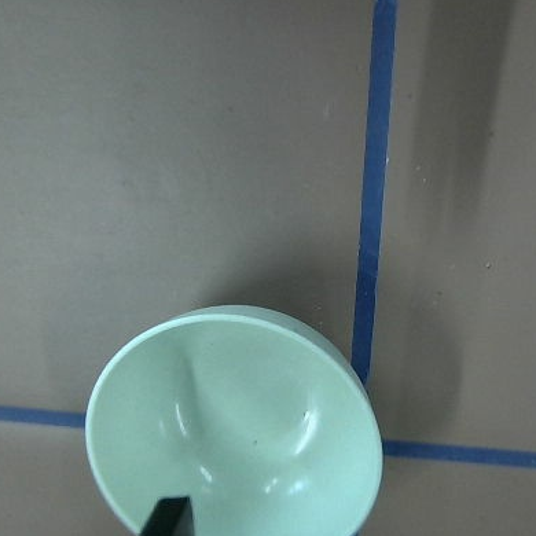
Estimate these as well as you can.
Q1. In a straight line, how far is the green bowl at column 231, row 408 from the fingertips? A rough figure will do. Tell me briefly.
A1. The green bowl sits 18 centimetres from the gripper's fingertips.

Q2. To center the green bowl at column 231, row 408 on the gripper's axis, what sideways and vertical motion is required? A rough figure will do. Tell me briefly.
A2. Move the gripper 7 centimetres left and 3 centimetres down.

